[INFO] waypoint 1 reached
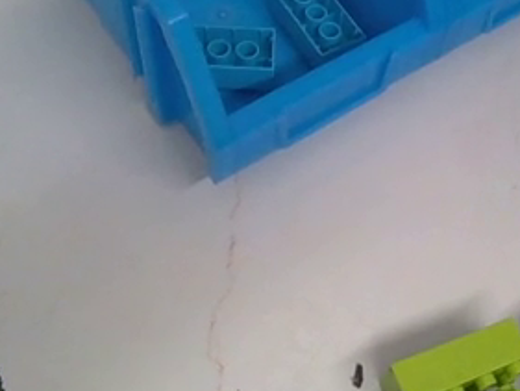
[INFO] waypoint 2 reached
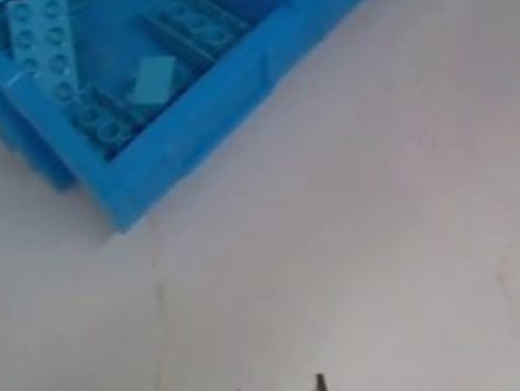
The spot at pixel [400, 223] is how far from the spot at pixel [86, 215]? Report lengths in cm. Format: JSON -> {"result_cm": 16.4}
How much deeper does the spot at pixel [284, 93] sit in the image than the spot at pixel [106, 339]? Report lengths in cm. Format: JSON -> {"result_cm": 6.2}
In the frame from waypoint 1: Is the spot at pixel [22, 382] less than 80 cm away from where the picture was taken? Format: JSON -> {"result": true}
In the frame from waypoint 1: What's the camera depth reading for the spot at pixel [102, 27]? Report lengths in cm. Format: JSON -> {"result_cm": 45.4}
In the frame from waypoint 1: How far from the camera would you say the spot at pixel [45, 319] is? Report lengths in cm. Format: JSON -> {"result_cm": 36.3}
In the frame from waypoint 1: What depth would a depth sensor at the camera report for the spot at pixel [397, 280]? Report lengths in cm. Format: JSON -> {"result_cm": 37.5}
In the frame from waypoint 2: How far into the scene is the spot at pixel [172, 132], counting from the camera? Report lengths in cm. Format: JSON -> {"result_cm": 34.7}
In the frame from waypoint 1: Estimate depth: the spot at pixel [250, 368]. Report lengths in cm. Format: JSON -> {"result_cm": 35.3}
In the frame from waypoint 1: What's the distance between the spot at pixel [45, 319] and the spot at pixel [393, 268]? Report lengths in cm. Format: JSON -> {"result_cm": 17.2}
